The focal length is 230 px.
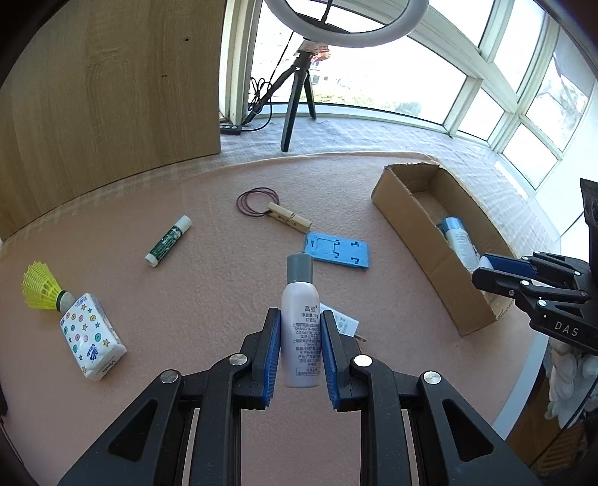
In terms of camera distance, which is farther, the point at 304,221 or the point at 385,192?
the point at 385,192

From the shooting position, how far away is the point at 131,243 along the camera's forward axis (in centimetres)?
22.6

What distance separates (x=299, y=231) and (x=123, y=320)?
22.8cm

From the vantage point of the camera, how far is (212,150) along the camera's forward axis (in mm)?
338

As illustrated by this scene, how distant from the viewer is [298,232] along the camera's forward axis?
10.94 inches

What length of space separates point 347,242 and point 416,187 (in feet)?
0.698

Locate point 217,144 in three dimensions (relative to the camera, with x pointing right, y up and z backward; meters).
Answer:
(-0.137, 0.184, -0.334)

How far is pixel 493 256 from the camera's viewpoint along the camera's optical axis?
0.151m

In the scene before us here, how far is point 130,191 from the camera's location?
271 mm

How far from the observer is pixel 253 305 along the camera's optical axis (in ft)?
0.712

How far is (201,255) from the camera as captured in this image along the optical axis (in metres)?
0.236

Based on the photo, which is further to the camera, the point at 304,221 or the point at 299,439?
the point at 304,221

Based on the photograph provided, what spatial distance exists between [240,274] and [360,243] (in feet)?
0.483

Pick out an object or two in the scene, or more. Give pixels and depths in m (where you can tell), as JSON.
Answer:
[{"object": "pale lilac spray bottle", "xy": [300, 325], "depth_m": 0.107}, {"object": "tissue pack", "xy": [92, 337]}]

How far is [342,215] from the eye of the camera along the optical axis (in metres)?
0.309

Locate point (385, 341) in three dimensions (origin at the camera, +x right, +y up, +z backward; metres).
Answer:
(0.090, -0.091, -0.219)

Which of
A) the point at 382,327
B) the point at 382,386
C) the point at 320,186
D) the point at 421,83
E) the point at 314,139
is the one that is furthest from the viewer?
the point at 421,83

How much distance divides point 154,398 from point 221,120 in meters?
0.498
